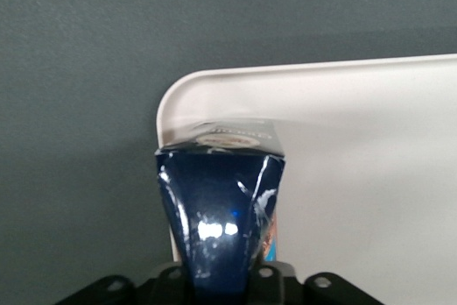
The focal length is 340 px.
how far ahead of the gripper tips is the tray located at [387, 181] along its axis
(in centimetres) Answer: Roughly 4.6 centimetres.
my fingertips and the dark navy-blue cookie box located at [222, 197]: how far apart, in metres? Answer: That's about 0.056 metres.
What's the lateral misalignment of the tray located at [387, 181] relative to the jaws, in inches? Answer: Best guess: 3.8 inches to the right.
